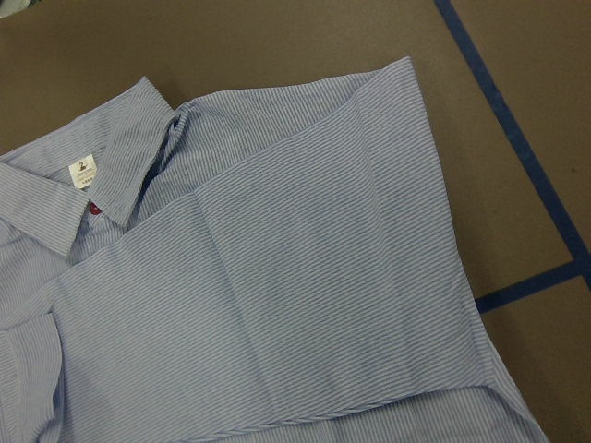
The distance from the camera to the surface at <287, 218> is 0.311 m.
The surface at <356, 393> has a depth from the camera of 0.279 m.
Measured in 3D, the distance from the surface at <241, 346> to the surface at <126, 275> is 0.110 m.
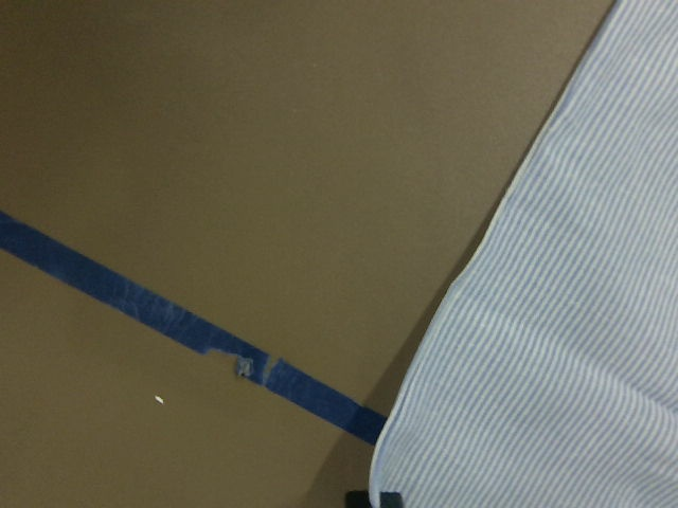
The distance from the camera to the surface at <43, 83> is 0.150 m.
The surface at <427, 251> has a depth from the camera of 0.164 m.
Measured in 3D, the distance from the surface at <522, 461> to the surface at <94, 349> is 0.144 m.
